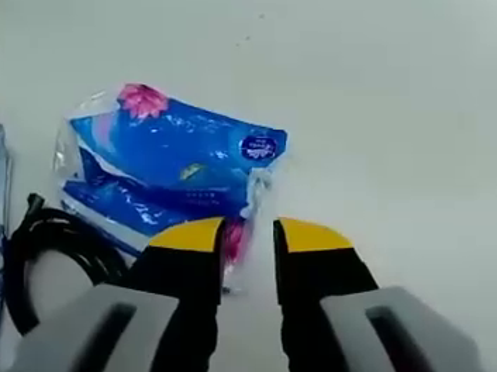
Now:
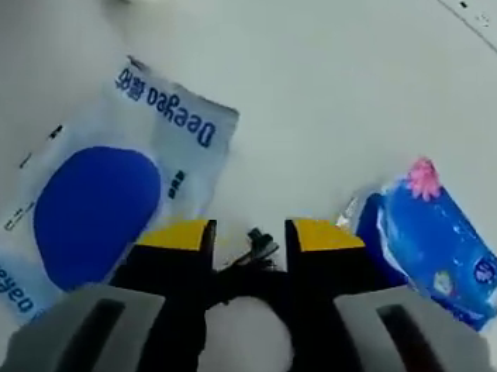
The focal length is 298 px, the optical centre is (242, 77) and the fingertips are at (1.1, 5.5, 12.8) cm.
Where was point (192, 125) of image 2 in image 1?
out of view
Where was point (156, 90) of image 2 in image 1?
out of view
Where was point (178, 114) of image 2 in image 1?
out of view
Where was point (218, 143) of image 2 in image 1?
[0, 151]
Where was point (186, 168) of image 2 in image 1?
out of view
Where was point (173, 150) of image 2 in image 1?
out of view
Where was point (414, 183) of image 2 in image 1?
[135, 110]
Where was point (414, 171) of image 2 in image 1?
[128, 99]
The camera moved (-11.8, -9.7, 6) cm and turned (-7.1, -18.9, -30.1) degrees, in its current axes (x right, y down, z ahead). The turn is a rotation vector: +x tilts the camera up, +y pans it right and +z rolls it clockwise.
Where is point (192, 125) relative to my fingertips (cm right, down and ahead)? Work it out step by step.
In image 1: out of view, so can't triangulate
Depth ≈ 18.2 cm
Right of the camera = (x − centre x) × depth ÷ focal length = (192 − 242) × 18.2 ÷ 298 = -3.1 cm
Down from the camera = (y − centre y) × depth ÷ focal length = (125 − 77) × 18.2 ÷ 298 = 2.9 cm
From the fingertips = (right, down, depth) − fingertips = (-3.1, 2.9, 18.2) − (1.1, 5.5, 12.8) = (-4.2, -2.6, 5.4) cm
Between the fingers? no
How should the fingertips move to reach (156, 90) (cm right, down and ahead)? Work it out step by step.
In image 1: out of view, so can't triangulate
Depth ≈ 19.7 cm
Right of the camera = (x − centre x) × depth ÷ focal length = (156 − 242) × 19.7 ÷ 298 = -5.7 cm
Down from the camera = (y − centre y) × depth ÷ focal length = (90 − 77) × 19.7 ÷ 298 = 0.9 cm
From the fingertips = (right, down, depth) − fingertips = (-5.7, 0.9, 19.7) − (1.1, 5.5, 12.8) = (-6.8, -4.6, 6.9) cm
Between the fingers? no
